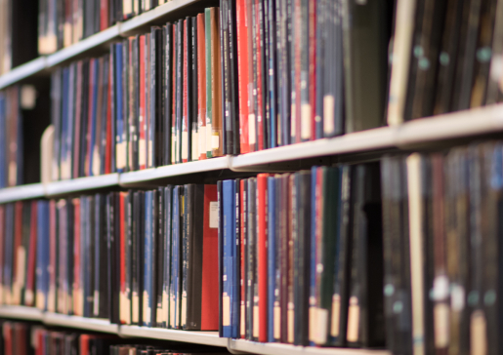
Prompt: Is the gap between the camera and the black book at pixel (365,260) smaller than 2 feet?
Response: no

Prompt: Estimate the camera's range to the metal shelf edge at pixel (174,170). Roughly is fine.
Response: about 6 feet

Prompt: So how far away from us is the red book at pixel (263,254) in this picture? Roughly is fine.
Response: about 5 feet

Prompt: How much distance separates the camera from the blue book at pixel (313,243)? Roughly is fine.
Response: about 5 feet

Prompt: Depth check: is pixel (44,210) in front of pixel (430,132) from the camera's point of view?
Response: no

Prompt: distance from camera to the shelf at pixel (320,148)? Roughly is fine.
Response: about 5 feet

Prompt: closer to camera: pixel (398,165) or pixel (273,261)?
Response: pixel (398,165)

